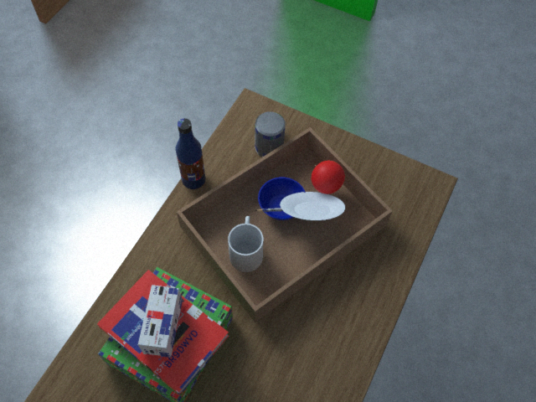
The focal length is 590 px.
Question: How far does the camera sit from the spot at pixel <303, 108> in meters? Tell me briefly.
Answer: Estimated at 2.66 m.

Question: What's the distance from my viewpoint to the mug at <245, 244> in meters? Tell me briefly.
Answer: Around 1.40 m.

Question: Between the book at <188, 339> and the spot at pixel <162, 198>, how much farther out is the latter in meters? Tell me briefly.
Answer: Around 1.24 m deeper.

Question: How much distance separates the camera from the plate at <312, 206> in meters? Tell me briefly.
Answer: Somewhere near 1.39 m.

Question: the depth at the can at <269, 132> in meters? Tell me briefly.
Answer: 1.44 m or so.

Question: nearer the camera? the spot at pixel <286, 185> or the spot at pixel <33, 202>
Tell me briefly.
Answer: It looks like the spot at pixel <286, 185> is nearer.

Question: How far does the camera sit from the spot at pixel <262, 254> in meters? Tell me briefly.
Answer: I'd say 1.36 m.

